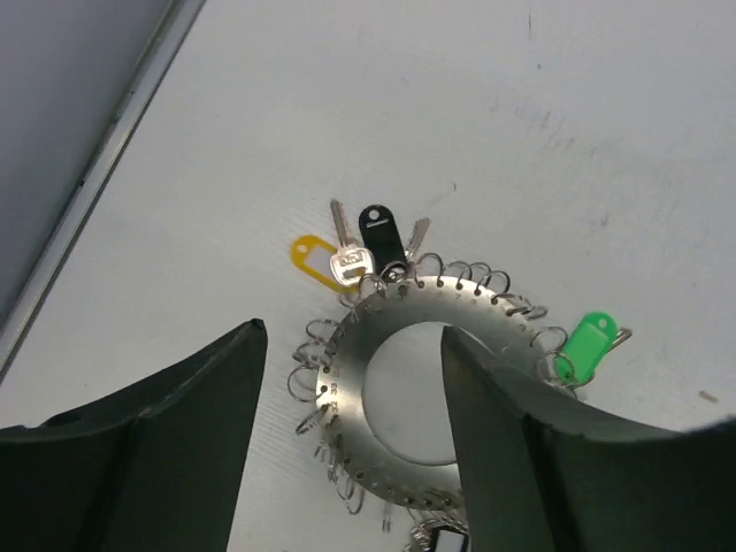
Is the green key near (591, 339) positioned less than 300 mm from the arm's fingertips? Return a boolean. True
